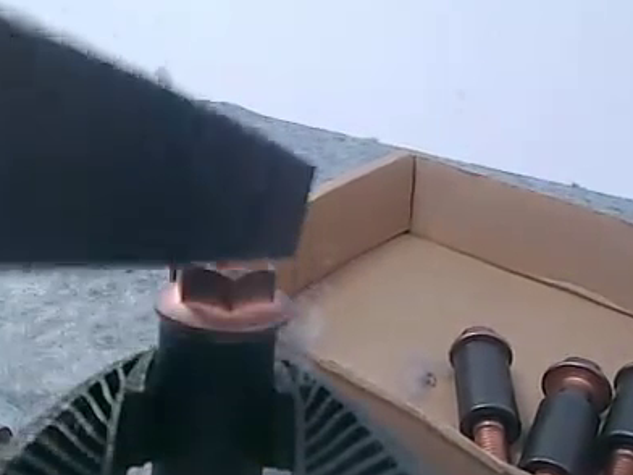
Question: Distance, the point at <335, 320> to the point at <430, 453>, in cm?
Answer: 10.1cm

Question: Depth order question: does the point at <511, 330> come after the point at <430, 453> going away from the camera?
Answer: yes

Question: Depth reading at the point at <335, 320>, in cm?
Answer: 28.4cm

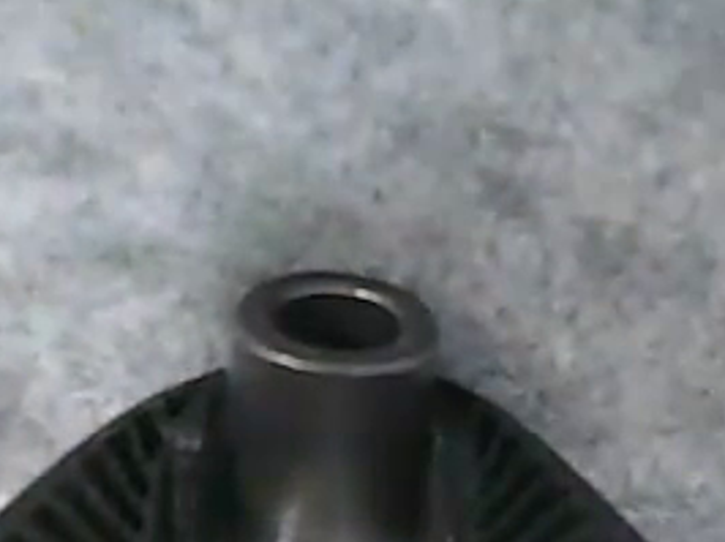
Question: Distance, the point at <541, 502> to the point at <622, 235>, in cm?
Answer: 2.5cm

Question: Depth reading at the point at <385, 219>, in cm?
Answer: 11.2cm

